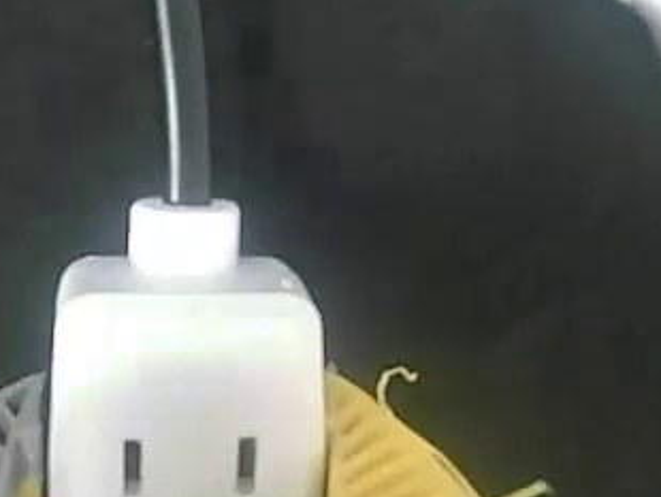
Need depth of pixel (653, 242) from the camera. Roughly is fine. Answer in a sentence.

From the look of it, pixel (653, 242) is 137 mm from the camera.

Compute the depth of pixel (574, 380) in camera coordinates. Roughly is fine. Tell me briefly.

The depth at pixel (574, 380) is 144 mm.

distance camera pixel (655, 120)
Roughly is fine. Tell me briefly.

Pixel (655, 120) lies at roughly 130 mm from the camera.

Need depth of pixel (363, 404) from the camera. Roughly is fine. Answer in a sentence.

From the viewpoint of this photo, pixel (363, 404) is 121 mm away.

